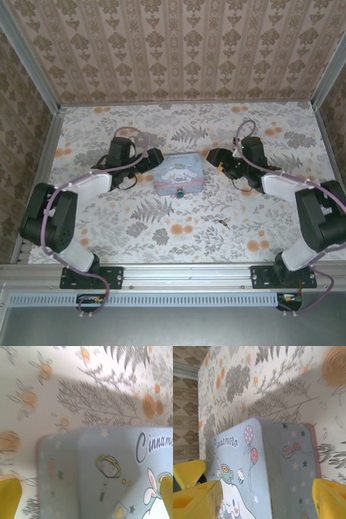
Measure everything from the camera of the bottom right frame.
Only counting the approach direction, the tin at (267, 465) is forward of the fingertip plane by 17 millimeters.
